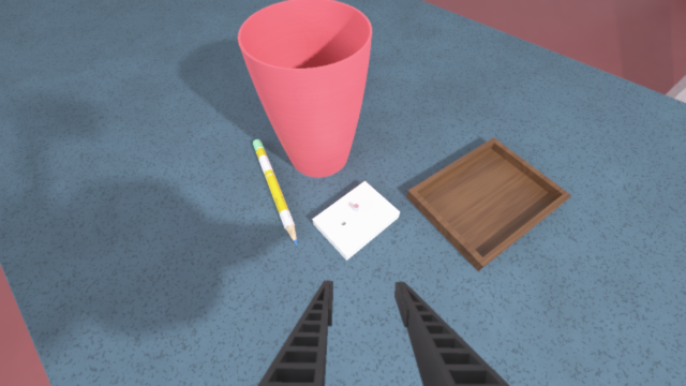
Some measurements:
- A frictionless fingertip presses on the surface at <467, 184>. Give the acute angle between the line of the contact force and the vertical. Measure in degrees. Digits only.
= 0
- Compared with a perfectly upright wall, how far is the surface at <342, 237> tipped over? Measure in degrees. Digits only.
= 90
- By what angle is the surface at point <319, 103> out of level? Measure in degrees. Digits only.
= 85
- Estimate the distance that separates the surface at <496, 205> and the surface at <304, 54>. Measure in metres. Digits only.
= 0.234
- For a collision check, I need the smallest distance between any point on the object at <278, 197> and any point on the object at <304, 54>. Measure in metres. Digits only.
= 0.021
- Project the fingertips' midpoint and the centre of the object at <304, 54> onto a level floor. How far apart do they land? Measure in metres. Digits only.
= 0.182
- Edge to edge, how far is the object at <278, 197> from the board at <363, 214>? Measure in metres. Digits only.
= 0.017
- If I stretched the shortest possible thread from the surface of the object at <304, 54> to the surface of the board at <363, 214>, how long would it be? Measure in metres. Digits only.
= 0.031
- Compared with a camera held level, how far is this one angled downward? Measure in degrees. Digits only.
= 56
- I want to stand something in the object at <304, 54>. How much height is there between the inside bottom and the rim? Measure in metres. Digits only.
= 0.133
